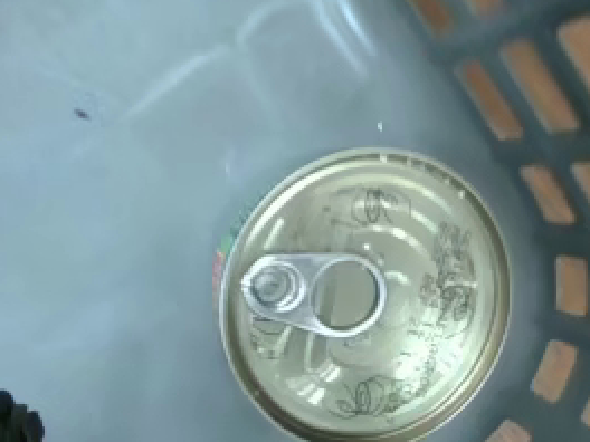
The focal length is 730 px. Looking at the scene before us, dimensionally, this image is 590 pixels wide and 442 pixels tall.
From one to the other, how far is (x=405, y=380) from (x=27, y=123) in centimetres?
12.3

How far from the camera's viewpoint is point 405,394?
210 millimetres

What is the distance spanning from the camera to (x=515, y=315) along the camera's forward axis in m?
0.212

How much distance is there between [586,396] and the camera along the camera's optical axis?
18.8 cm

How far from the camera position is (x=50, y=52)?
19.0cm

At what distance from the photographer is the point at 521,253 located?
0.207m

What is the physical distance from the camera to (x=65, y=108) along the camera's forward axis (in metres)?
0.192

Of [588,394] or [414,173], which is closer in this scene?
[588,394]

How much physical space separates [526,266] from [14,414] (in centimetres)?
14.8

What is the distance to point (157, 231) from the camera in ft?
0.656

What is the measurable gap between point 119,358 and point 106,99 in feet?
0.222

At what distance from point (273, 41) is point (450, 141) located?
59mm

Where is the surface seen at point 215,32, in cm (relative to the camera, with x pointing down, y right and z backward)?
(-5.1, -2.1, -19.8)

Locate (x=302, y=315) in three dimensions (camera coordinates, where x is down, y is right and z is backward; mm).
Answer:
(27, 3, -208)

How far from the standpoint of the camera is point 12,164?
19.1 cm

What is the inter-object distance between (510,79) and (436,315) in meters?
0.073

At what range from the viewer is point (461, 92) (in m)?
0.202

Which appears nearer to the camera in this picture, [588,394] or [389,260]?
[588,394]

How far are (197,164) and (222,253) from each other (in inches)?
0.99

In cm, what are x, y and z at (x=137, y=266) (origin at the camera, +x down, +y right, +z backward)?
(1.2, -4.1, -19.9)
